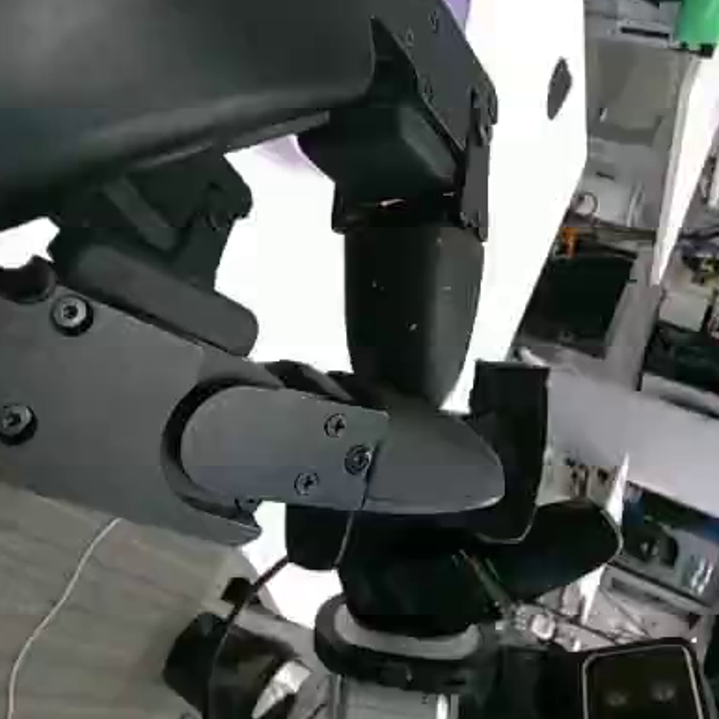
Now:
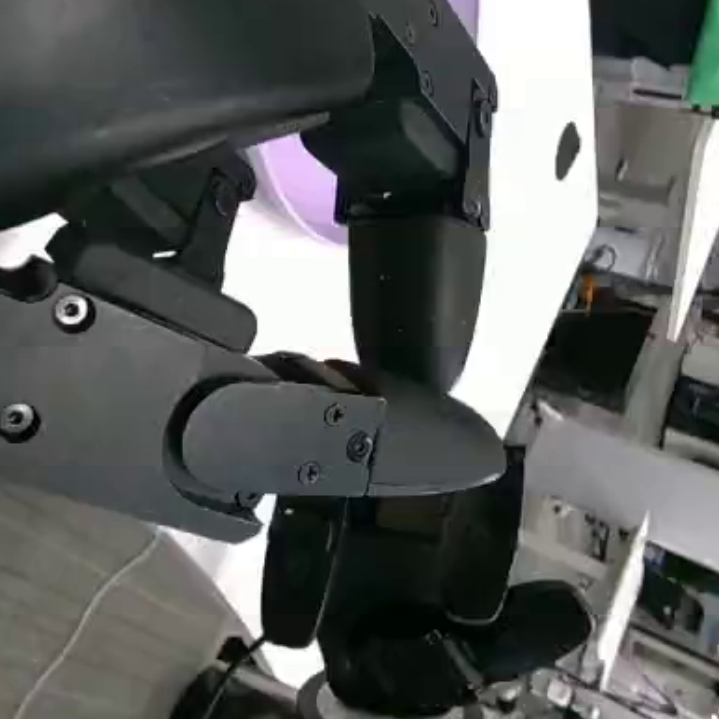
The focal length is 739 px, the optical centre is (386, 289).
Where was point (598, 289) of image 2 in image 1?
[580, 236]
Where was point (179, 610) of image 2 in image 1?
[172, 558]
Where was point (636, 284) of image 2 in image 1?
[617, 229]
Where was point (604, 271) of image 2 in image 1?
[586, 217]
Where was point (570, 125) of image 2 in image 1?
[562, 62]
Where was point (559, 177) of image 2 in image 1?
[550, 117]
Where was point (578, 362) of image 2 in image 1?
[559, 308]
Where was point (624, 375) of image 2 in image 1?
[605, 321]
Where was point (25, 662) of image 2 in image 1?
[21, 612]
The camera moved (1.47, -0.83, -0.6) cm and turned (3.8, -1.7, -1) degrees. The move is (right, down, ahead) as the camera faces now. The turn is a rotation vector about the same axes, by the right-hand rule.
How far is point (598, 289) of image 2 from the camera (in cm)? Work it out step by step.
In image 1: (580, 236)
Lens distortion: small
Corrected for the turn = (580, 236) rotated by (-3.8, 1.7, 1) degrees = (604, 288)
Disparity in x = 604 - 598 = 6 px, too small to triangulate
Depth ≈ 282.0 cm
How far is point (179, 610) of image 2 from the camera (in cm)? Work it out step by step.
In image 1: (172, 558)
Lens distortion: small
Corrected for the turn = (172, 558) rotated by (-3.8, 1.7, 1) degrees = (185, 609)
Disparity in x = 185 - 179 = 6 px, too small to triangulate
Depth ≈ 160.6 cm
